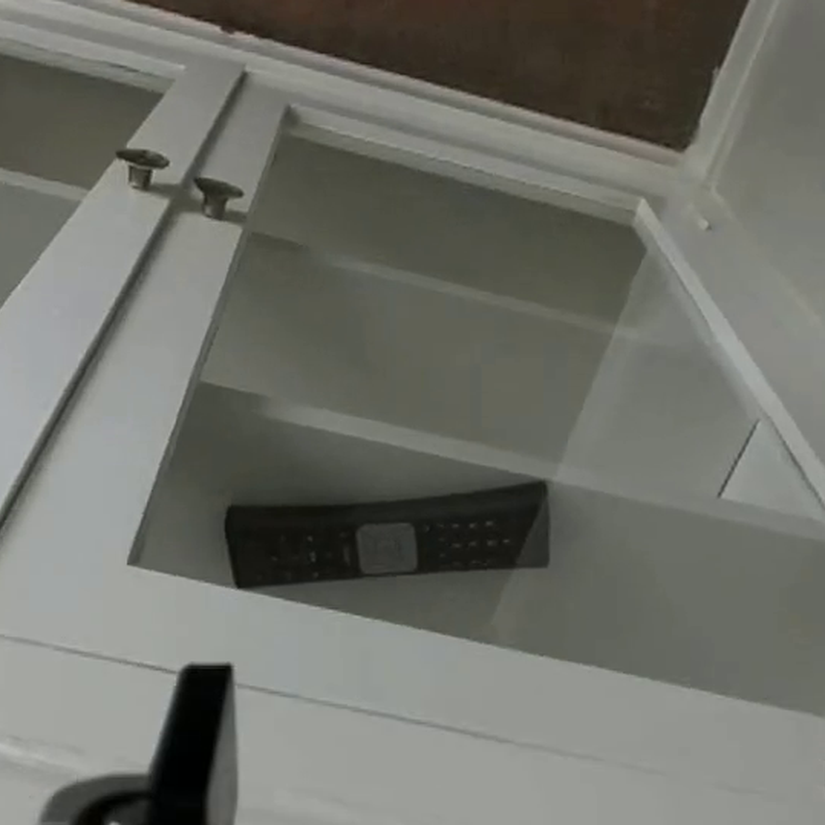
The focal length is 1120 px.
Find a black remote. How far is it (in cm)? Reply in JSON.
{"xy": [463, 530], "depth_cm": 56.8}
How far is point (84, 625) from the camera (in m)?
0.352
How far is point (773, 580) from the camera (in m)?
0.568
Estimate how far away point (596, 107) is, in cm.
111.8
